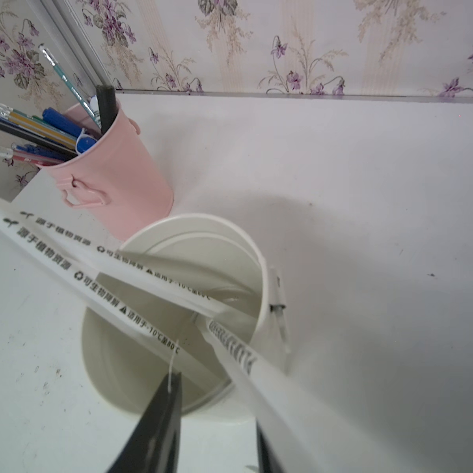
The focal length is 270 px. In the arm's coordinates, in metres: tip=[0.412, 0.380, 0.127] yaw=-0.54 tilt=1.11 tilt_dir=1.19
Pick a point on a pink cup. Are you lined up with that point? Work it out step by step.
Pink cup: at (112, 178)
Spot straight below the gripper: (264, 412)
Error right in the image ≈ -0.110 m
Error up in the image ≈ 0.168 m
Image right, in the arm's axes = (cos(yaw), sin(yaw)) = (cos(-0.54), sin(-0.54)) = (0.858, -0.514)
Image up, in the arm's axes = (-sin(yaw), cos(yaw)) = (0.514, 0.858)
Move = error right * image right + error up * image up = -0.110 * (0.858, -0.514) + 0.168 * (0.514, 0.858) = (-0.008, 0.201) m
Goal = tip + move = (0.412, 0.380) + (-0.008, 0.201) = (0.404, 0.581) m
Length of the move = sqrt((-0.008)^2 + 0.201^2) = 0.201 m
Lined up (within 0.02 m)? 0.201 >= 0.02, so no
